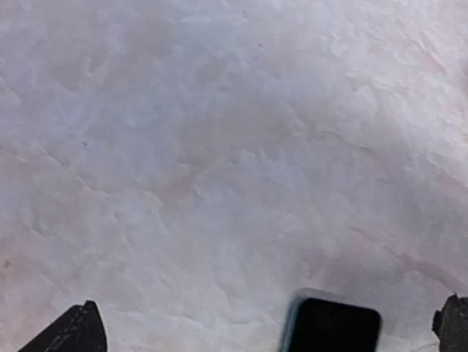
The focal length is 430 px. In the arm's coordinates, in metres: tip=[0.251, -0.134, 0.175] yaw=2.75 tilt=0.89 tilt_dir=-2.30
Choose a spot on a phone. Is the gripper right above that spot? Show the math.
Phone: pixel (328, 335)
Where the gripper would land: (162, 295)
Error right in the image: about 0.114 m
Error up in the image: about -0.032 m
Image right, in the arm's axes = (cos(yaw), sin(yaw)) = (cos(2.75), sin(2.75)) = (-0.924, 0.382)
Image up, in the arm's axes = (-sin(yaw), cos(yaw)) = (-0.382, -0.924)
Move = error right * image right + error up * image up = 0.114 * (-0.924, 0.382) + (-0.032) * (-0.382, -0.924) = (-0.093, 0.073) m
Goal = tip + move = (0.251, -0.134) + (-0.093, 0.073) = (0.158, -0.061) m
Distance to move = sqrt((-0.093)^2 + 0.073^2) = 0.118 m
Lined up (within 0.02 m)? 0.118 >= 0.02, so no
